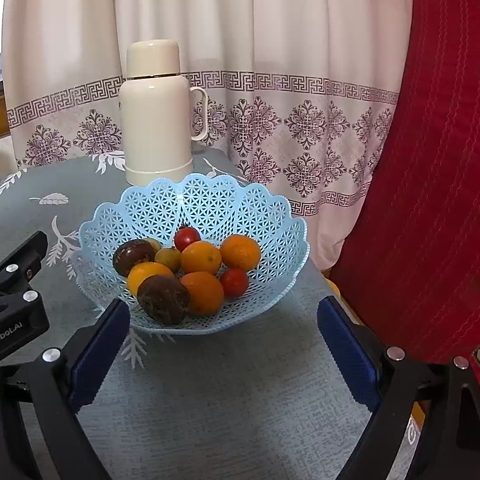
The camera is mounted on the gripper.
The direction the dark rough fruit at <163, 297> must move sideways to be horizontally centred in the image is right.
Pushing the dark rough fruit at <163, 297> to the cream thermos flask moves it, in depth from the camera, farther
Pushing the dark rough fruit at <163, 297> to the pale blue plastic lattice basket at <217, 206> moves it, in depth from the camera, farther
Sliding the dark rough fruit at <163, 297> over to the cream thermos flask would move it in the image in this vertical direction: up.
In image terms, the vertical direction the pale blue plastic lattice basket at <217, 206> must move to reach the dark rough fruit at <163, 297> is down.
